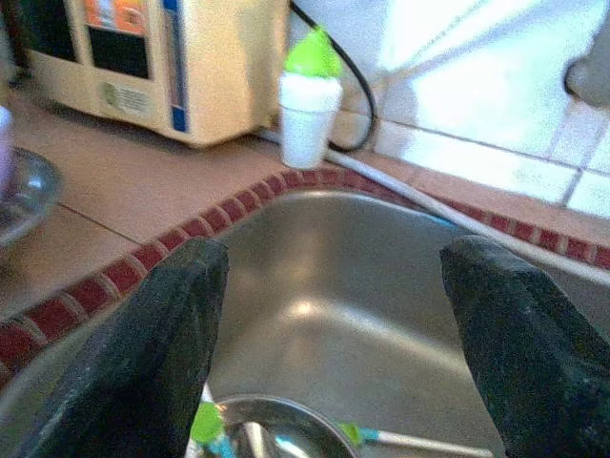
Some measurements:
Question: Estimate the true distance between the spot at pixel column 387, row 325 and the spot at pixel column 259, row 76. Measure in cm. Roughly is fine. Answer in JSON.
Answer: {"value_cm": 26}

Question: What's the range from the camera to the spot at pixel column 185, row 161 in cm? Roughly is fine. Answer in JSON.
Answer: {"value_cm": 33}

Question: The spot at pixel column 546, row 93 from the spot at pixel column 376, row 24, distance in cm? Roughly is fine. Answer in JSON.
Answer: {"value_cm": 17}

